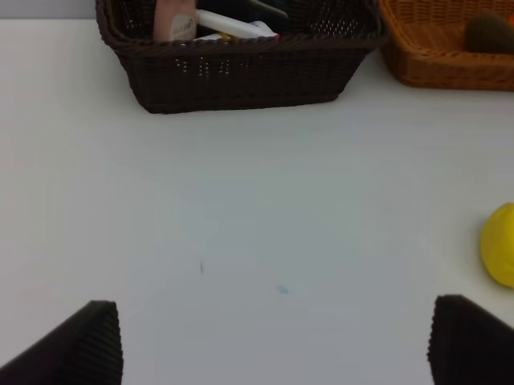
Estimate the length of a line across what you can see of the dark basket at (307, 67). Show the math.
Real size: about 25.4 cm
Edges: (118, 56), (365, 56)
Size in the image = 365 - 118 = 247 px
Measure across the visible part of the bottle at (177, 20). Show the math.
Real size: about 4.5 cm
Edges: (154, 20), (196, 20)
Size in the image = 196 - 154 = 42 px
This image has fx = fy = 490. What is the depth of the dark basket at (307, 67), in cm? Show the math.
Distance from the camera = focal length * real size / size in the image = 490 * 25.4 / 247 = 50.4 cm
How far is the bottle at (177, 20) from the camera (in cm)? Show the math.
Distance from the camera = focal length * real size / size in the image = 490 * 4.5 / 42 = 52.5 cm
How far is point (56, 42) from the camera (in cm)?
58.8
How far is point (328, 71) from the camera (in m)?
0.535
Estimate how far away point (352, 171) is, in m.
0.530
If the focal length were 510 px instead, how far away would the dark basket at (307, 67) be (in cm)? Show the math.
Distance from the camera = focal length * real size / size in the image = 510 * 25.4 / 247 = 52.4 cm
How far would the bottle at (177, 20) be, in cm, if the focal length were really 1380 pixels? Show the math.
Distance from the camera = focal length * real size / size in the image = 1380 * 4.5 / 42 = 147.9 cm
